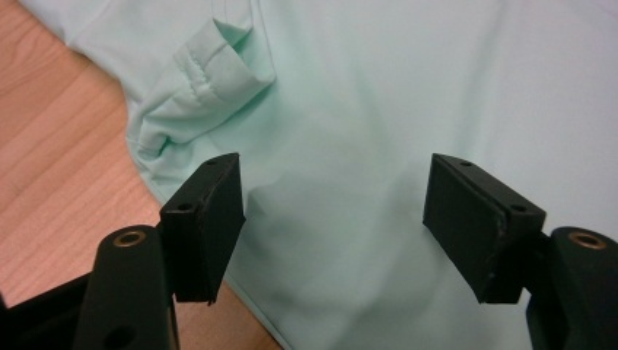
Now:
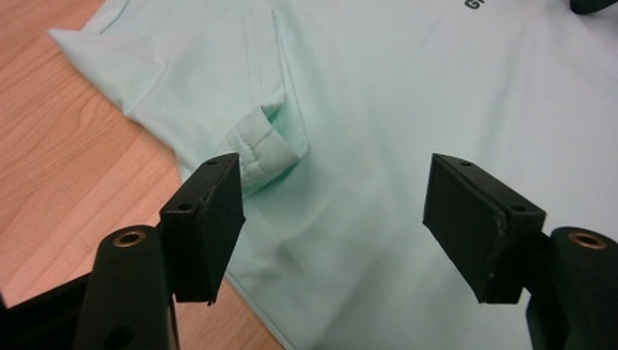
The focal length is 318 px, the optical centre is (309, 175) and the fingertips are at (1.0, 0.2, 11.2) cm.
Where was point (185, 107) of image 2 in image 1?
[137, 37]
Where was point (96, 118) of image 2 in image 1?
[36, 52]
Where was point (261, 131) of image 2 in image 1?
[213, 47]
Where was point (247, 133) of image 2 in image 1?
[196, 50]
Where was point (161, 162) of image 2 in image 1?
[109, 98]
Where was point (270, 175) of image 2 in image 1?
[231, 105]
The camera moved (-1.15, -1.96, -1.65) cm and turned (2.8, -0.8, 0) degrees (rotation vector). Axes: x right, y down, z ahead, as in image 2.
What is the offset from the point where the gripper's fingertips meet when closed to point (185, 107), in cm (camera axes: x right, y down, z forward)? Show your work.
Match in image 1: (137, 37)
Lens distortion: small
Corrected for the turn = (137, 37) rotated by (-2.8, 0.8, 0) degrees = (146, 56)
Disparity in y = 56 - 107 = -51 px
Pixels from centre = 56 - 175 = -119 px
Depth = (focal length * move down - pixels from centre * move ahead) / disparity = (318 * (-1.96) - (-119) * (-1.65)) / (-51) = (-623.28 - 196.35) / (-51) = -819.63 / (-51) = 16.1 cm
Right of the camera = (x - centre x) * depth / focal length = (185 - 309) * 16.1 / 318 = -6.3 cm
Down from the camera = (y - centre y) * depth / focal length = (107 - 175) * 16.1 / 318 = -3.4 cm
Offset = (right, down, depth) - fingertips = (-6.3, -3.4, 16.1) - (1.0, 0.2, 11.2) = (-7.3, -3.6, 4.9) cm
Would closing now pinch that exact spot? no
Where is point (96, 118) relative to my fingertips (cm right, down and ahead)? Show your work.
Match in image 1: (36, 52)
Lens distortion: small
Corrected for the turn = (36, 52) rotated by (-2.8, 0.8, 0) degrees = (48, 71)
Disparity in x = 48 - 96 = -48 px
Pixels from centre = 48 - 309 = -261 px
Depth = (focal length * move right - pixels from centre * move ahead) / disparity = (318 * (-1.15) - (-261) * (-1.65)) / (-48) = (-365.7 - 430.65) / (-48) = -796.35 / (-48) = 16.6 cm
Right of the camera = (x - centre x) * depth / focal length = (96 - 309) * 16.6 / 318 = -11.1 cm
Down from the camera = (y - centre y) * depth / focal length = (118 - 175) * 16.6 / 318 = -3.0 cm
Offset = (right, down, depth) - fingertips = (-11.1, -3.0, 16.6) - (1.0, 0.2, 11.2) = (-12.1, -3.2, 5.4) cm
Would closing now pinch that exact spot? no
